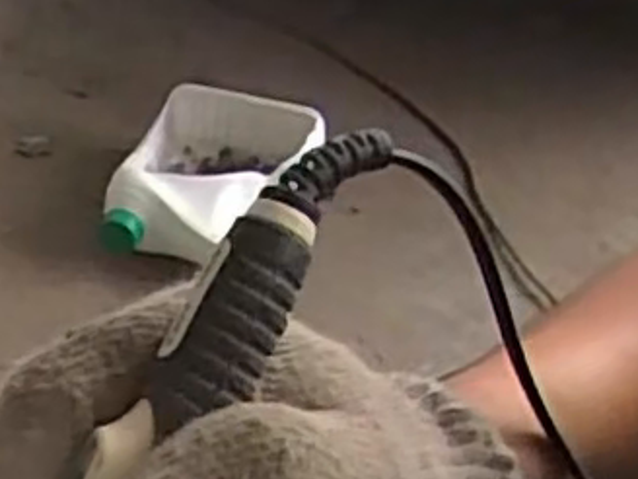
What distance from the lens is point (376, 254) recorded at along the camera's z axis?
1.463m

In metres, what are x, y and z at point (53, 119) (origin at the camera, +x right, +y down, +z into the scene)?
(-0.373, -0.169, 1.647)

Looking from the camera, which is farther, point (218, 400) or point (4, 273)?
point (4, 273)

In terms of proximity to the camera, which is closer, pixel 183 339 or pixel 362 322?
pixel 183 339

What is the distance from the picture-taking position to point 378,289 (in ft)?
4.664

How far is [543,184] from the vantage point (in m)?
1.747

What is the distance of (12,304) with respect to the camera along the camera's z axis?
1323mm

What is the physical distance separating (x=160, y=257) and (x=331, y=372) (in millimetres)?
1177

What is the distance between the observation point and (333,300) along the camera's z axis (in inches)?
54.50

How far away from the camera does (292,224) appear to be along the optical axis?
24.1cm

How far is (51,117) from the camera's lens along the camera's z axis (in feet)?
5.425

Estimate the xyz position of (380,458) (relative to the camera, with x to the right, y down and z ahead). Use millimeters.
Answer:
(12, 43, 240)

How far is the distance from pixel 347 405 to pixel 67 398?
0.060m

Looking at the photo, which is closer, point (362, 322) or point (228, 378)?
point (228, 378)

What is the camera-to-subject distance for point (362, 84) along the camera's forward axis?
1.894 metres

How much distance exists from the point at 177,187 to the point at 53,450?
1145 millimetres

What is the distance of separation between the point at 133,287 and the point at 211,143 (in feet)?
0.796

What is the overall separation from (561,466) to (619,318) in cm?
8.6

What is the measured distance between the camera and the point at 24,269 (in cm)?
137.8

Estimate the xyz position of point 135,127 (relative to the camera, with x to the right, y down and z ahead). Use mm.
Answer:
(-262, -160, 1686)
